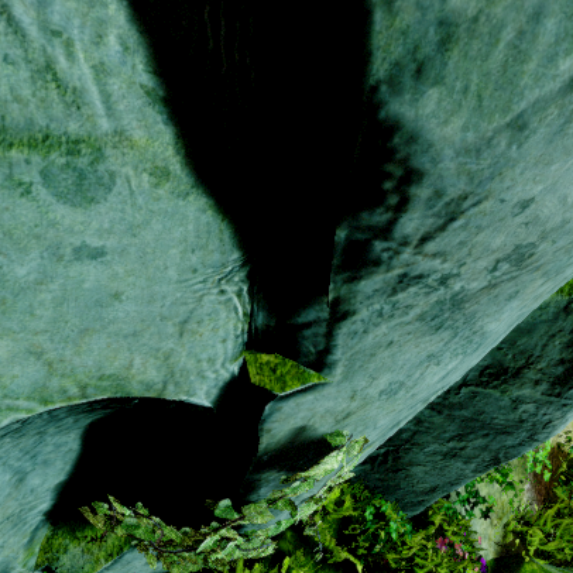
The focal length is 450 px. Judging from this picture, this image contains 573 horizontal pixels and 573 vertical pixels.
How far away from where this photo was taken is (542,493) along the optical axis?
187 inches

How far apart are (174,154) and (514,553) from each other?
207 inches

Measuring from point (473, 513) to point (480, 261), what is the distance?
4124 mm

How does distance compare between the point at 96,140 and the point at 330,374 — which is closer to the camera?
the point at 96,140

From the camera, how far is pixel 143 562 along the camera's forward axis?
293cm

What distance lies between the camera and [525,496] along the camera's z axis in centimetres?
465

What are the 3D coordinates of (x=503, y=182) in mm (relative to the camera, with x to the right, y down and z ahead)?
(603, -283, 1214)

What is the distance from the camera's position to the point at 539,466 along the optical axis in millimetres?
4621

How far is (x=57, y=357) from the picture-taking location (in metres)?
1.41

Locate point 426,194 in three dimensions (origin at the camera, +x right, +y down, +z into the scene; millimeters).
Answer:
(383, -244, 1201)

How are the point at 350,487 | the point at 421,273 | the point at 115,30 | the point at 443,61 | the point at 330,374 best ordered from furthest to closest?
the point at 350,487
the point at 330,374
the point at 421,273
the point at 115,30
the point at 443,61

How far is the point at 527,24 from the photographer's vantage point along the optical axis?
0.99m

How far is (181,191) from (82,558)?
8.36ft

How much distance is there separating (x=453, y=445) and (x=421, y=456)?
0.30m

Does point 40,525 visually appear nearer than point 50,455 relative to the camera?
No

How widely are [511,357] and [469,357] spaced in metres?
0.79

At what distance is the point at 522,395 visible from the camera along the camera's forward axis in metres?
2.93

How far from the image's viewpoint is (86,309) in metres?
1.37

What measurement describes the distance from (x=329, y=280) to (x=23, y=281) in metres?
0.83

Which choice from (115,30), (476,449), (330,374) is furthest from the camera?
(476,449)

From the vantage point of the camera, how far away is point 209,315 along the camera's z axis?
1538mm

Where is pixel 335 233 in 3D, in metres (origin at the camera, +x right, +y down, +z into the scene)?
(0.15, -0.15, 1.32)

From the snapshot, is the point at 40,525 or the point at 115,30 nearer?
the point at 115,30
